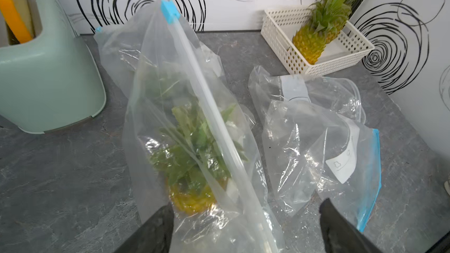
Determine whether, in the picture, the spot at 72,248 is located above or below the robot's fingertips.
below
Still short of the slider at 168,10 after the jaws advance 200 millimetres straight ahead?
no
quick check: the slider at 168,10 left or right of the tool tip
left
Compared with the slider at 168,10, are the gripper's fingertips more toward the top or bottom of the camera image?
bottom
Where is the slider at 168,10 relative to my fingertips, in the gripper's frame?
left by 57 millimetres, up by 93 millimetres, forward by 87 millimetres
